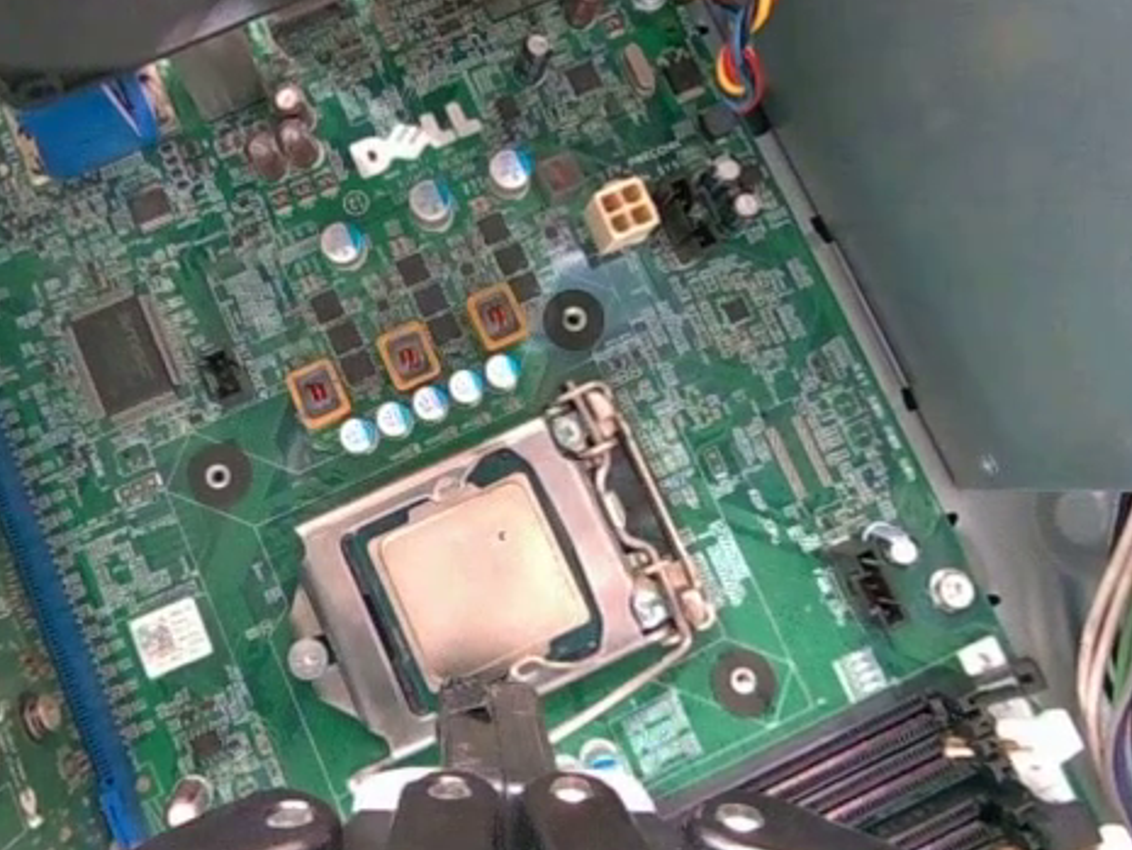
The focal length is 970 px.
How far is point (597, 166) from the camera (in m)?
0.196
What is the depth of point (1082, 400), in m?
0.151
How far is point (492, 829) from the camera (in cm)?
9.2
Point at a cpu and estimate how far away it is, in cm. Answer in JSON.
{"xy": [480, 583], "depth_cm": 17.7}
